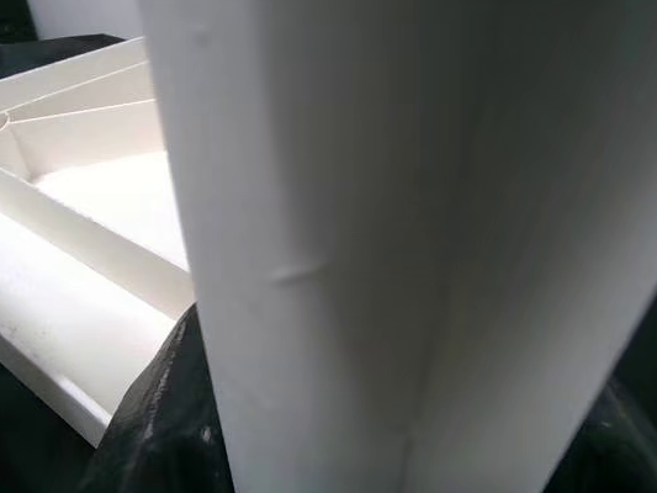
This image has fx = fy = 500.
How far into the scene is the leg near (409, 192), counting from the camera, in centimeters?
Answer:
4.9 cm
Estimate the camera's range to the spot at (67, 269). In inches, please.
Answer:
7.9 in
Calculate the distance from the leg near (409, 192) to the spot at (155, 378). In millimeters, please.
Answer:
42 mm
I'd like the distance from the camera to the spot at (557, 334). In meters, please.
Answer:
0.063 m
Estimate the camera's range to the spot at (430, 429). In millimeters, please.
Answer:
61 mm
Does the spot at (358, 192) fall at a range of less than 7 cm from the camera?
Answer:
yes
